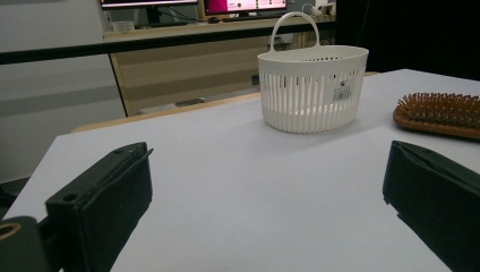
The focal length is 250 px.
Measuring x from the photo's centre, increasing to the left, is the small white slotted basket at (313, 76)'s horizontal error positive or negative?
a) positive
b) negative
b)
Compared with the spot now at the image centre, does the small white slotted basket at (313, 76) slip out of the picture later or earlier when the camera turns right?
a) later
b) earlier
a)
